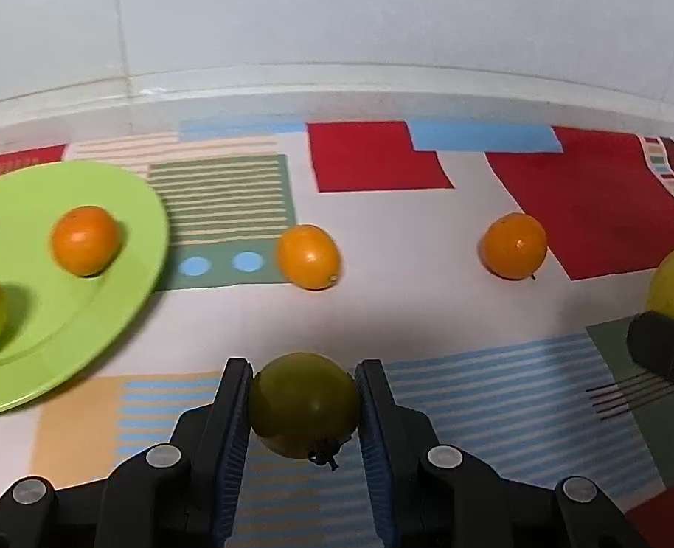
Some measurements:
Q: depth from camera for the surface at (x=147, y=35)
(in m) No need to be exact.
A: 0.30 m
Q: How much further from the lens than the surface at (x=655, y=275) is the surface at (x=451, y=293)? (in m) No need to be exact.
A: 0.12 m
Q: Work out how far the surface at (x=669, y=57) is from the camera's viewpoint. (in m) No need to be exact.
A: 0.39 m
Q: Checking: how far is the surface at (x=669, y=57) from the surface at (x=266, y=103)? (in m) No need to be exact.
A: 0.47 m
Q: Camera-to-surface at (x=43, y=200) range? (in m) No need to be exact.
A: 0.28 m
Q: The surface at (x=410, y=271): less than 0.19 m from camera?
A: No
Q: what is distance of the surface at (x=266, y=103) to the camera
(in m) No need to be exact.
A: 0.35 m
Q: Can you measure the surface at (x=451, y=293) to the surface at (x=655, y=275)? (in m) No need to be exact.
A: 0.13 m
